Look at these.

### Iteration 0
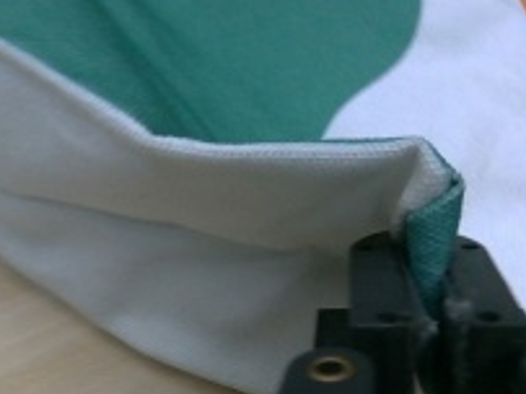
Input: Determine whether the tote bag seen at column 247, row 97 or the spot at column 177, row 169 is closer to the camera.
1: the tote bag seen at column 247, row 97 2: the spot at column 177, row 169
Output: 2
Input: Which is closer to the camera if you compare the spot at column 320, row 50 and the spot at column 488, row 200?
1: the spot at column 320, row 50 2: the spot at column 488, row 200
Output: 2
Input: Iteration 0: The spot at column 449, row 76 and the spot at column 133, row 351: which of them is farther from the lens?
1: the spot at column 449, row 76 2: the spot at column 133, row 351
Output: 1
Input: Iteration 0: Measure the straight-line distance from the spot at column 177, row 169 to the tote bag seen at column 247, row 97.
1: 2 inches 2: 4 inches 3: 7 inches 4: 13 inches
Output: 2

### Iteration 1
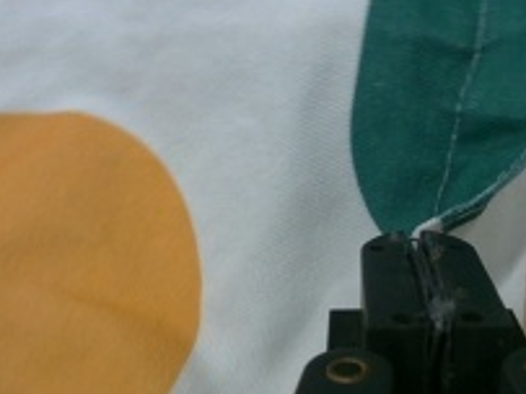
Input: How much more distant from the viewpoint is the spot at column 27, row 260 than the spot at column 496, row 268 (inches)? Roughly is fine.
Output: 2 inches.
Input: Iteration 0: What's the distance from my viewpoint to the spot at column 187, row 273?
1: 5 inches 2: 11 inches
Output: 1
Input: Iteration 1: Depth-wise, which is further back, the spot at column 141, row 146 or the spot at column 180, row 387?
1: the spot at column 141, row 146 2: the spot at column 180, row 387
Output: 1
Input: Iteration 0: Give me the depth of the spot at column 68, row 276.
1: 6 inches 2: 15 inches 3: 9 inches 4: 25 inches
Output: 1
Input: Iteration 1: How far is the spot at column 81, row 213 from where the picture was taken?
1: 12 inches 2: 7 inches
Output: 2
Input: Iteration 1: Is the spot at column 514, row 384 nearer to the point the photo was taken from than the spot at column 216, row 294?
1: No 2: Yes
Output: 2
